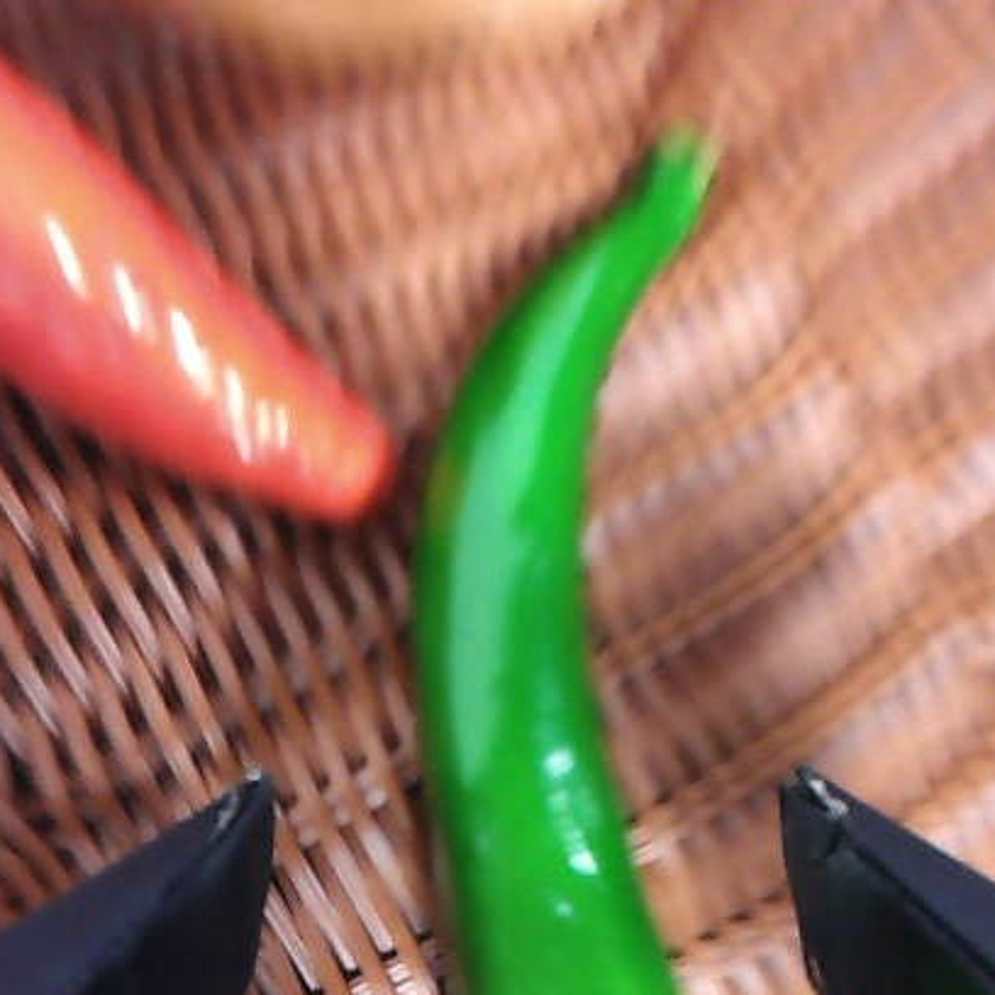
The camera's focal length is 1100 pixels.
How far are the fingers' ends from the red-orange vegetable?
a. 3 cm b. 8 cm c. 14 cm d. 5 cm
=> b
How far into the scene is the pepper, counting from the camera?
a. 14 cm b. 28 cm
=> a
